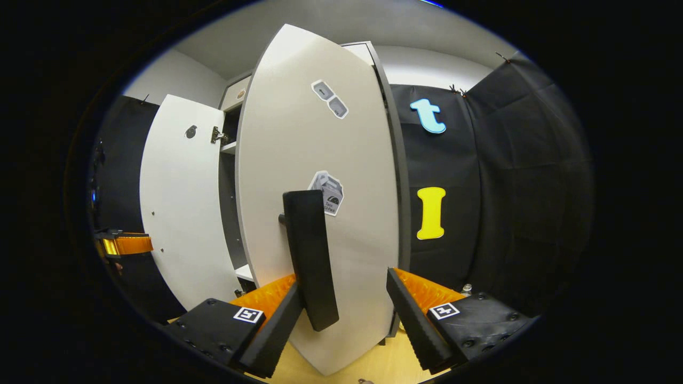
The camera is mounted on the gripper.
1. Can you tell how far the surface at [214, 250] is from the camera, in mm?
Roughly 361 mm.
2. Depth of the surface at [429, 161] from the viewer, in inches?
About 31.3 in.
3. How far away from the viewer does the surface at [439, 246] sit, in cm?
Estimated at 80.5 cm.
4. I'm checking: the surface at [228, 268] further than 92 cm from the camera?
nope
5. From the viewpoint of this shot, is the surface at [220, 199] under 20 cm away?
nope
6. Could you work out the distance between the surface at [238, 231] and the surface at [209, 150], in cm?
~31.9 cm
